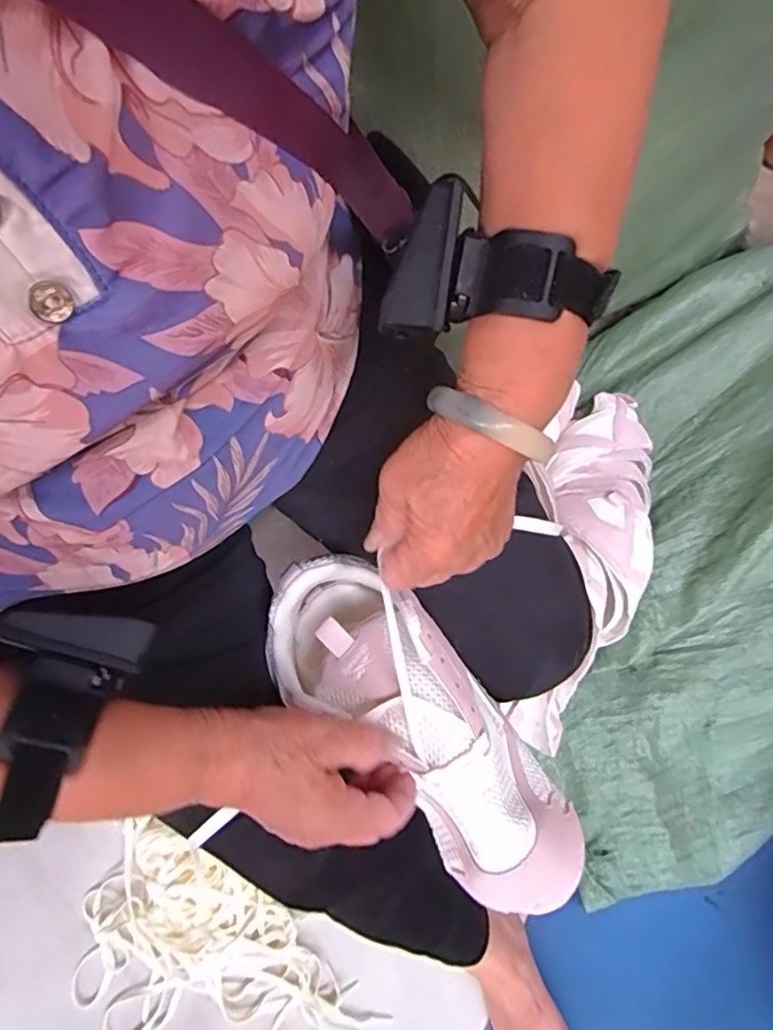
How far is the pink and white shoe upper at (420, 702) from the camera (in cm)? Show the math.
Endpoints: (284, 575), (578, 886)
True size ≈ 26.9 cm
Size in pixels = √((578 - 284)² + (886 - 575)²) = 428 px
Focal length ≈ 590 px
Distance from the camera = focal length × true size / size in pixels = 590 × 26.9 / 428 = 37.1 cm
